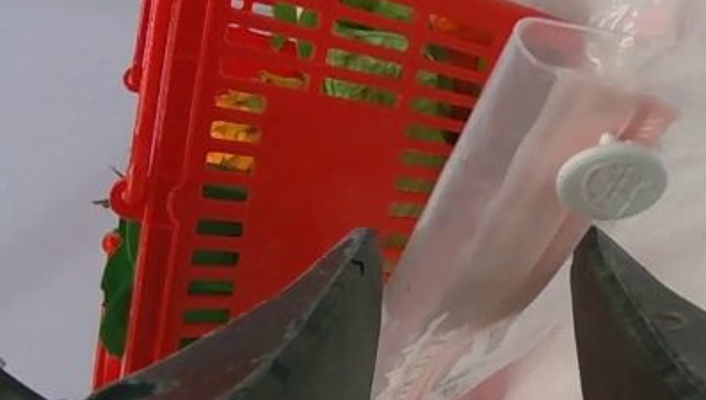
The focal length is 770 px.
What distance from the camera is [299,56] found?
0.387 meters

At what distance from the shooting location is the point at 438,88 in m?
0.413

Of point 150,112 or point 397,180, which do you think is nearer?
point 150,112

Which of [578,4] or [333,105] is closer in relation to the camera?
[333,105]

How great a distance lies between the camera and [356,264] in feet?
0.408

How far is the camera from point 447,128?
0.424 metres

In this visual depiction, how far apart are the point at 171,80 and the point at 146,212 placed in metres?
0.062

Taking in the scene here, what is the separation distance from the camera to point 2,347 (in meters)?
0.910

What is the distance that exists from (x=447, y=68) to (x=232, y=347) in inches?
13.14

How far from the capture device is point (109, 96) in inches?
38.94

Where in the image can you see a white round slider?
(612,178)

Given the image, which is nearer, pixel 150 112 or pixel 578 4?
pixel 150 112

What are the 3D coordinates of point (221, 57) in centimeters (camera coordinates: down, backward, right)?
(-6.6, -36.3, -6.0)

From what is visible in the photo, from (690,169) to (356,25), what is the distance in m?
0.180

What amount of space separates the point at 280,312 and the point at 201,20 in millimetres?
269

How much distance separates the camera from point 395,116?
15.94 inches

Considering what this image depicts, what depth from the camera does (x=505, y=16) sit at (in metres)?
0.414

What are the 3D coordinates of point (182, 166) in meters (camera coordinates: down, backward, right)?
(-0.017, -0.368, -0.077)
